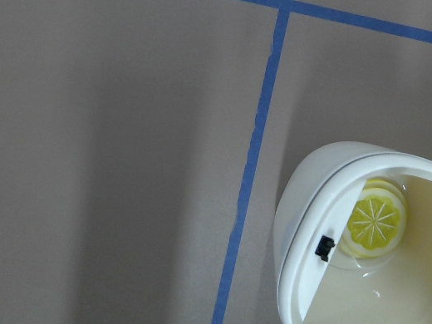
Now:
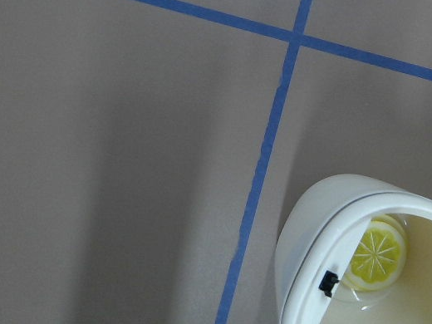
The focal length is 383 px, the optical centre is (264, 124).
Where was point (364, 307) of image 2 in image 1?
[365, 274]
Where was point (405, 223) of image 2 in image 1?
[404, 188]
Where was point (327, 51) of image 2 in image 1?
[319, 17]
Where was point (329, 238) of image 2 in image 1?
[323, 202]
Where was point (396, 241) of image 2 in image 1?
[396, 207]
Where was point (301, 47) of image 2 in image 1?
[291, 13]
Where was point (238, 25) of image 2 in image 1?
out of view
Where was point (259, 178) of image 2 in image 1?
[255, 150]
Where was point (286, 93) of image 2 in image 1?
[278, 62]
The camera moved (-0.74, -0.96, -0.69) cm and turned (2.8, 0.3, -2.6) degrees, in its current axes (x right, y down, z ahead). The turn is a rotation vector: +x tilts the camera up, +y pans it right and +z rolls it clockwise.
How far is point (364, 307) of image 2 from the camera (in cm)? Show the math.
Same point in image 1: (365, 274)
Lens distortion: small
With the camera's turn undone = (365, 274) rotated by (-2.8, -0.3, 2.6) degrees = (357, 300)
Disparity in x = 357 - 364 = -7 px, too small to triangulate
Depth by eye ≈ 34.7 cm
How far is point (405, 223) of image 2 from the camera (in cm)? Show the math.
Same point in image 1: (404, 188)
Lens distortion: small
With the camera's turn undone = (404, 188) rotated by (-2.8, -0.3, 2.6) degrees = (400, 214)
Disparity in y = 214 - 223 = -9 px, too small to triangulate
Depth by eye ≈ 34.4 cm
